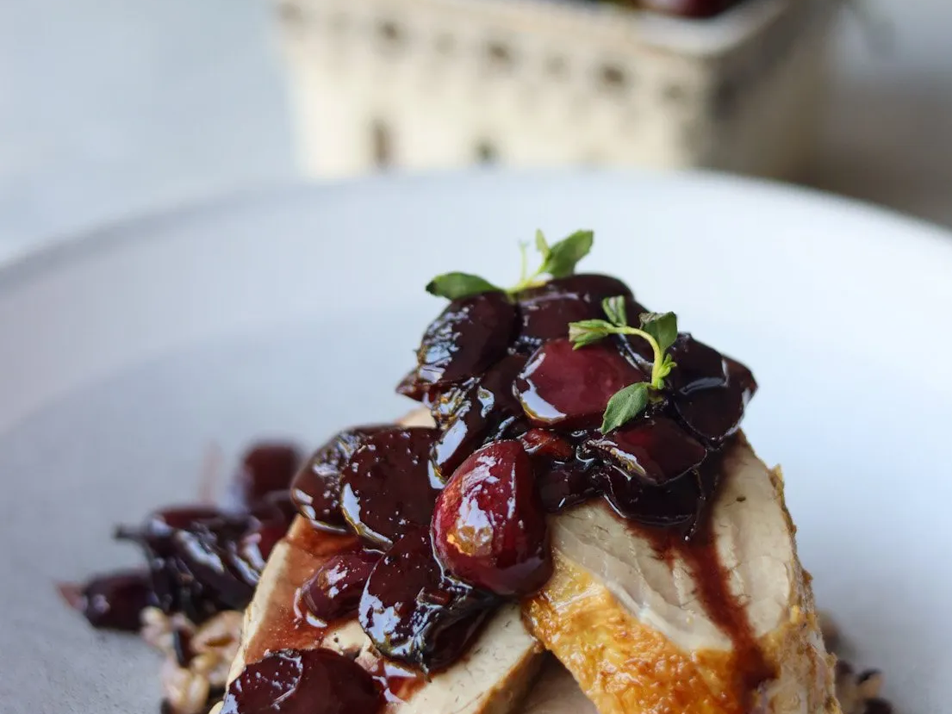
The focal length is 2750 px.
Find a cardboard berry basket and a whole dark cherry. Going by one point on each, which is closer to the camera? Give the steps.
Cardboard berry basket: at (550, 64), depth ≈ 62.1 cm
Whole dark cherry: at (298, 705), depth ≈ 41.2 cm
Comparison: 41.2 < 62.1
Closer to the camera: whole dark cherry
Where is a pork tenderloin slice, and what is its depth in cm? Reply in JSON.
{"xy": [704, 656], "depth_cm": 40.6}
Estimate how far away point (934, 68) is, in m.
0.764
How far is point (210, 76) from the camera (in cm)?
74.6
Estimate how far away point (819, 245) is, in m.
0.553
